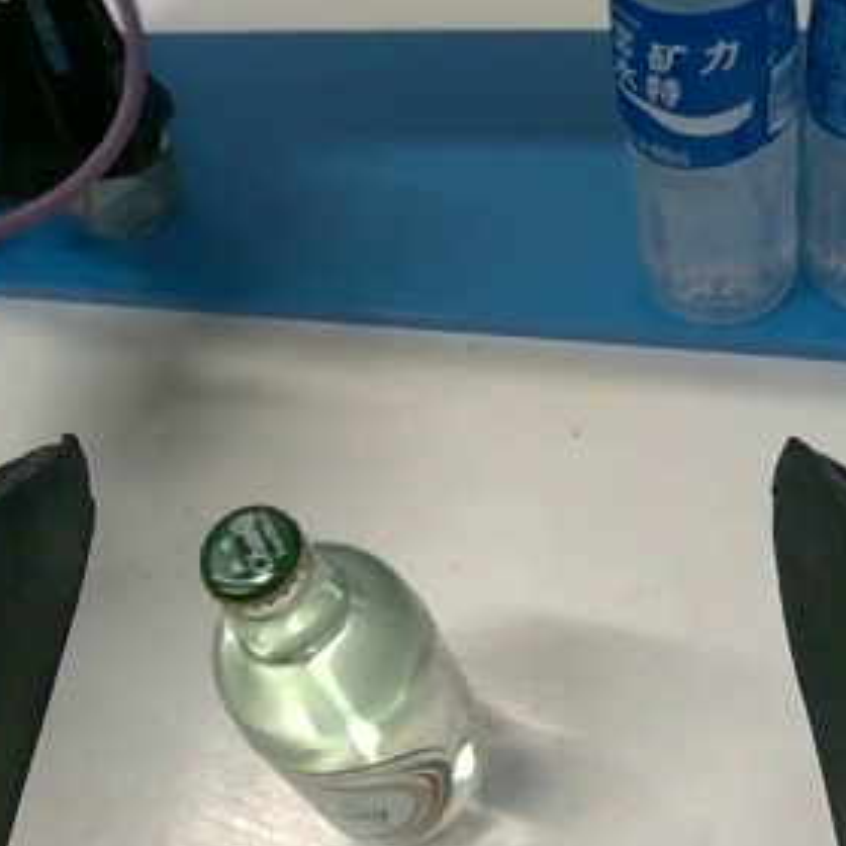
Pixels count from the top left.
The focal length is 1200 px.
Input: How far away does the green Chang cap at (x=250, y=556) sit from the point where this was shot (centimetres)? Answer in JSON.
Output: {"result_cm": 29.4}
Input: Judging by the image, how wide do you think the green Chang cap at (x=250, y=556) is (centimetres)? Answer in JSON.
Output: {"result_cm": 2.6}
